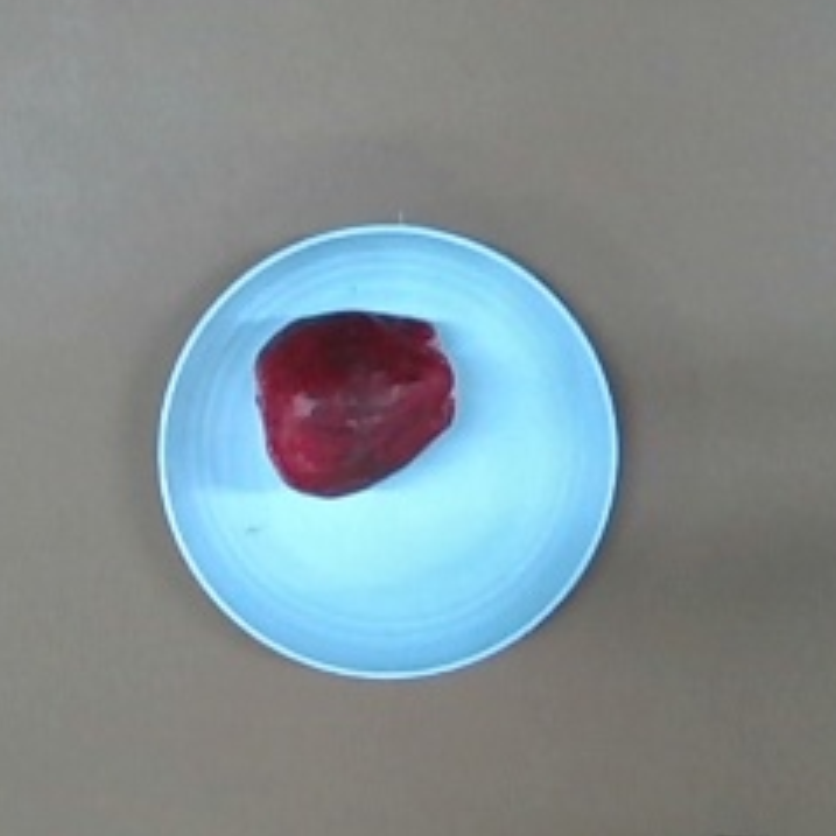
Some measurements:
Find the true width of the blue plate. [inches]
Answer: 7.9 in
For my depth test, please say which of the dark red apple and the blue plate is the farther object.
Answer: the blue plate
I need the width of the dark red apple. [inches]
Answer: 3.0 in
